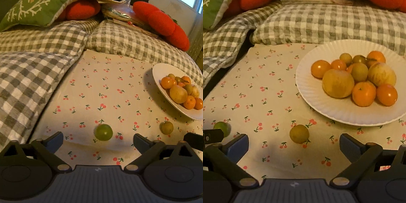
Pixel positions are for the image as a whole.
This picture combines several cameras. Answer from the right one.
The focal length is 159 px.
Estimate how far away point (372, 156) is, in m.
0.073
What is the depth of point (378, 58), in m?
0.245
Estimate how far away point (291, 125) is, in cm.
25.0
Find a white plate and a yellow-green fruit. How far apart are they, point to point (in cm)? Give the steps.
White plate: pixel (312, 101), depth ≈ 22.4 cm
Yellow-green fruit: pixel (299, 133), depth ≈ 21.6 cm
Difference across the image ≈ 4.9 cm
Depth difference = 22.4 - 21.6 = 0.8 cm
Straight-line distance = sqrt(difference across the image^2 + depth difference^2) = sqrt(4.9^2 + 0.8^2) = 5.0 cm
